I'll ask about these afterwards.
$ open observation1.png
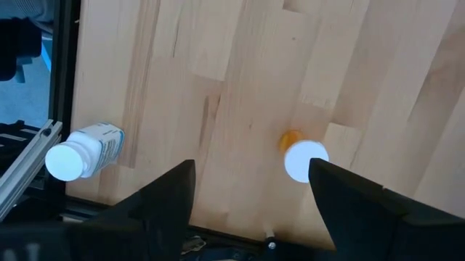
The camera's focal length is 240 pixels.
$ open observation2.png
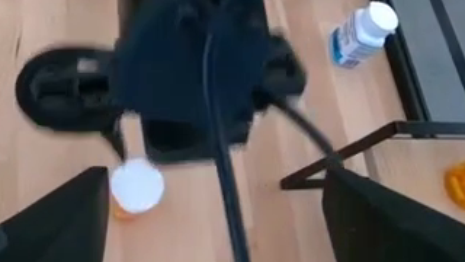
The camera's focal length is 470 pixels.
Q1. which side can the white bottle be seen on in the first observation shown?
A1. left

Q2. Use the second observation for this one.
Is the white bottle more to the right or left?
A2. right

